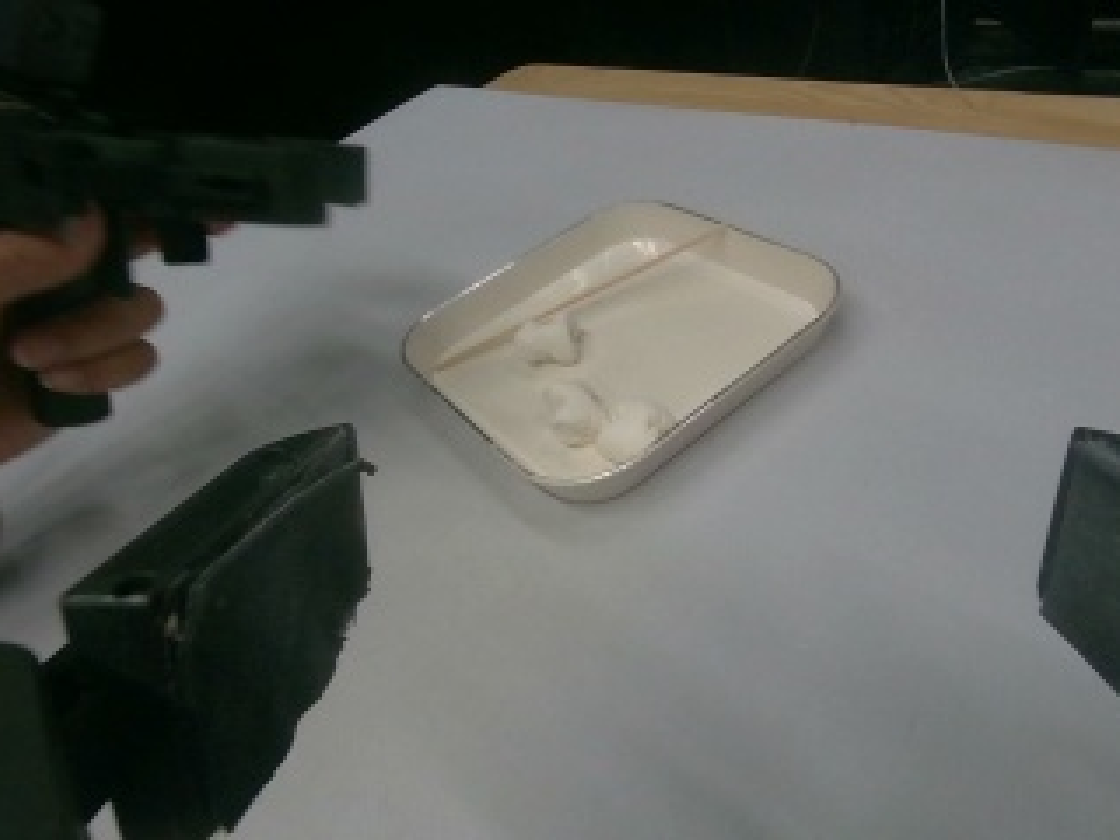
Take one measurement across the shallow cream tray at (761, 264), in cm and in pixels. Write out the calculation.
Actual size ≈ 14.6 cm
Opposite edges: (486, 436), (741, 235)
Size in the image = √((741 − 486)² + (436 − 235)²) = 325 px
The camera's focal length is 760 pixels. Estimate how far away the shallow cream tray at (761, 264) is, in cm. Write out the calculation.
Depth = focal length × actual size / size in the image = 760 × 14.6 / 325 = 34.1 cm
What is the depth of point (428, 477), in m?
0.300
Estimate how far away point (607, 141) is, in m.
0.496
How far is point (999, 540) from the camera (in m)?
0.221
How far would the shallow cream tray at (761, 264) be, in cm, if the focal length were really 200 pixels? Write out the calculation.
Depth = focal length × actual size / size in the image = 200 × 14.6 / 325 = 9.0 cm
